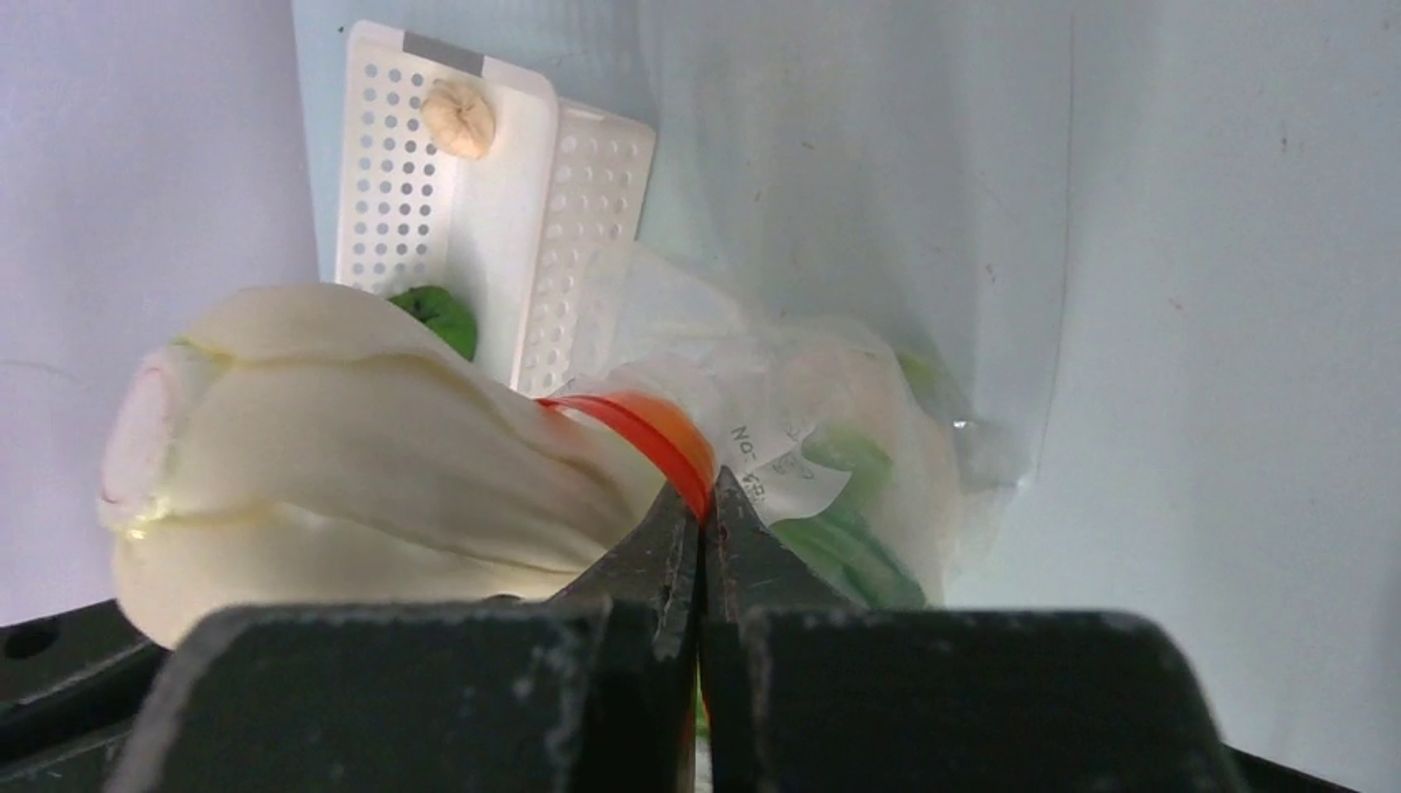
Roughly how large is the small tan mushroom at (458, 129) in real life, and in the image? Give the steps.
Real size ≈ 4.6 cm
Endpoints: (458, 83), (458, 156)
Size in pixels = 156 − 83 = 73 px
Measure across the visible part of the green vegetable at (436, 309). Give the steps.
Real size ≈ 6.0 cm
Endpoints: (409, 289), (476, 340)
Size in pixels = √((476 − 409)² + (340 − 289)²) = 84 px
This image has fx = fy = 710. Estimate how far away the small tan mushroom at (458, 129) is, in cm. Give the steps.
Depth = focal length × real size / size in pixels = 710 × 4.6 / 73 = 44.7 cm
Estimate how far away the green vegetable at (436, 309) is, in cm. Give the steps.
Depth = focal length × real size / size in pixels = 710 × 6.0 / 84 = 50.7 cm
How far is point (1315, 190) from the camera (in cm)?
23.7
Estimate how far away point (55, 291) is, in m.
0.58
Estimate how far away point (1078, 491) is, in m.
0.30
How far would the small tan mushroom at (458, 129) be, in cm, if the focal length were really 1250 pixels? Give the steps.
Depth = focal length × real size / size in pixels = 1250 × 4.6 / 73 = 78.8 cm
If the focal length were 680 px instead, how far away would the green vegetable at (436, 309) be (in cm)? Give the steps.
Depth = focal length × real size / size in pixels = 680 × 6.0 / 84 = 48.6 cm
